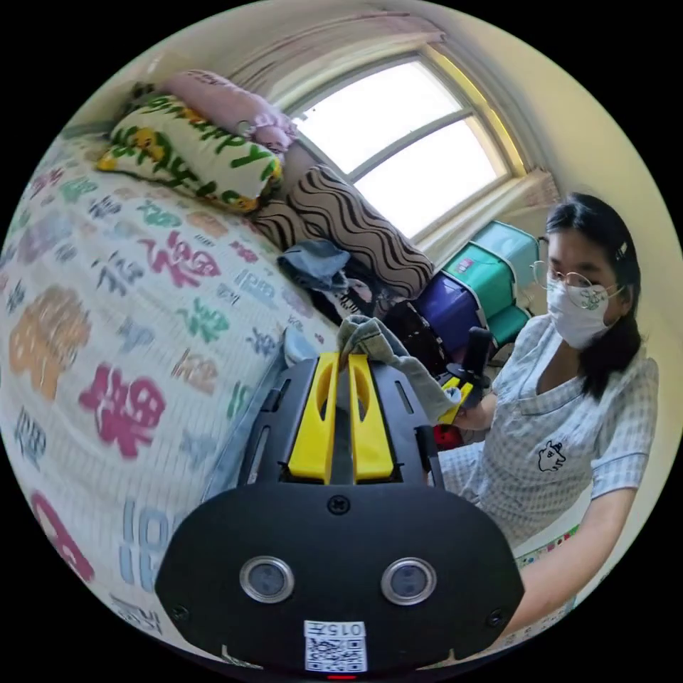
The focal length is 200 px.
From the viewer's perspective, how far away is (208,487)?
17.0 cm

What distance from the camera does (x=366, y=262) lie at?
100.9cm

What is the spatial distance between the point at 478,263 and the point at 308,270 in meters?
0.944

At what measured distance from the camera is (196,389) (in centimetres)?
23.5

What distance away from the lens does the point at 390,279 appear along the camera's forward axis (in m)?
1.075

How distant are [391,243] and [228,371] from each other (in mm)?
1009

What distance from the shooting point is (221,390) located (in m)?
0.268

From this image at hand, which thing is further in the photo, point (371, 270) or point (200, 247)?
point (371, 270)

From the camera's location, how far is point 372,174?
108.3 centimetres

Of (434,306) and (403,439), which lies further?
(434,306)

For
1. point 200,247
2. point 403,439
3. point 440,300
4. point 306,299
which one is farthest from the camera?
point 440,300

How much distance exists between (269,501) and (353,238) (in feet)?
3.533

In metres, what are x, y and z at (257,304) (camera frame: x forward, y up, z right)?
(0.467, 0.109, -0.222)

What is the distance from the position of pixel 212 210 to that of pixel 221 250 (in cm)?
29.2

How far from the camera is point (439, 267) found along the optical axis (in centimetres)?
111.9

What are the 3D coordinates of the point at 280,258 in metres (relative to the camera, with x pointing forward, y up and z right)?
(0.725, 0.357, -0.261)

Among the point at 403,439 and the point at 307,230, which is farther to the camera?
the point at 307,230

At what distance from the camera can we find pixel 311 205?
82.6cm

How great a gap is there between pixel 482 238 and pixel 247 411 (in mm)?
1477

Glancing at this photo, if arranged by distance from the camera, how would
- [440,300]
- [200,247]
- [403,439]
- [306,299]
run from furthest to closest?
[440,300], [306,299], [200,247], [403,439]

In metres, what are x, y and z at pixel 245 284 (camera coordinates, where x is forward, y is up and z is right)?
(0.474, 0.170, -0.268)

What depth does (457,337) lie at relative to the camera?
1.060m

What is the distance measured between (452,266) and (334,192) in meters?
0.811
